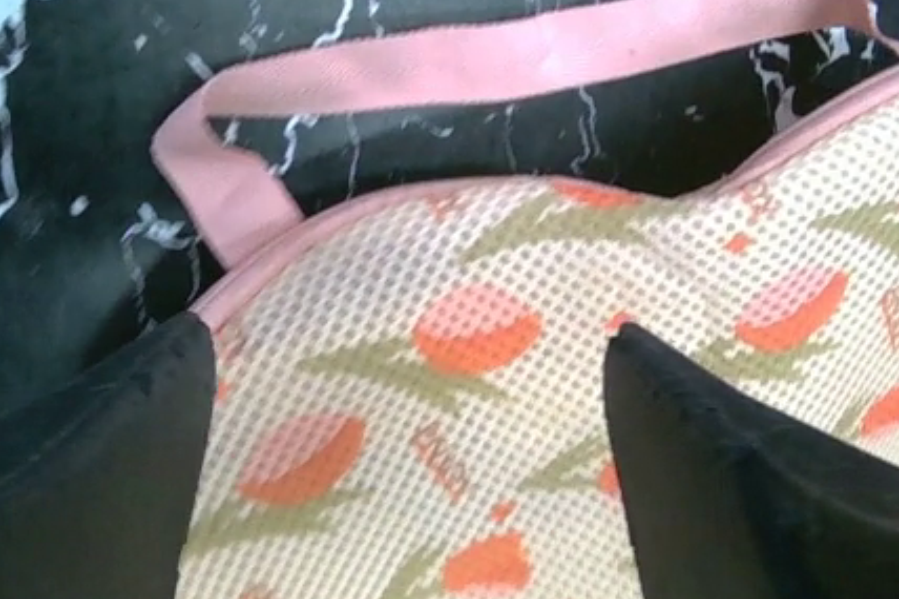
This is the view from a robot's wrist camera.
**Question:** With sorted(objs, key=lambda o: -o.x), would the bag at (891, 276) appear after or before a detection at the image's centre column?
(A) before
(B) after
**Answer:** A

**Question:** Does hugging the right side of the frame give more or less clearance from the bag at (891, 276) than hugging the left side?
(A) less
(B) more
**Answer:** A

